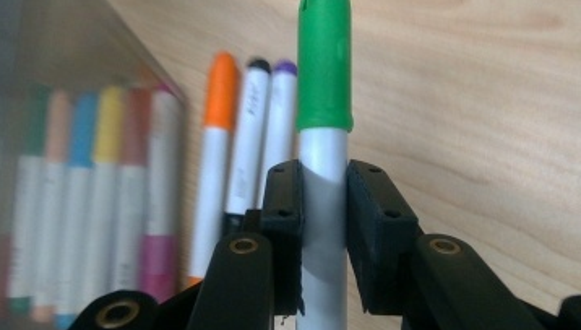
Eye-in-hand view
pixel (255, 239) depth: 7.5 cm.
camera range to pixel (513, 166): 17.7 cm.
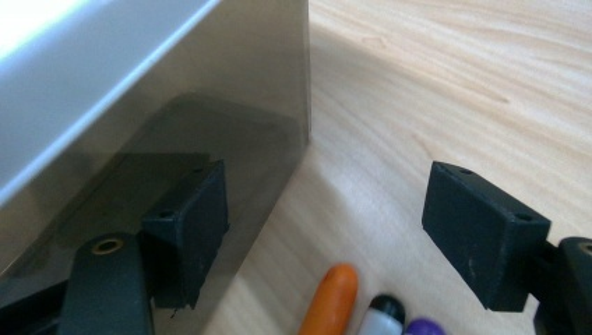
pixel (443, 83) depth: 20.1 cm.
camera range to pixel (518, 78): 19.3 cm.
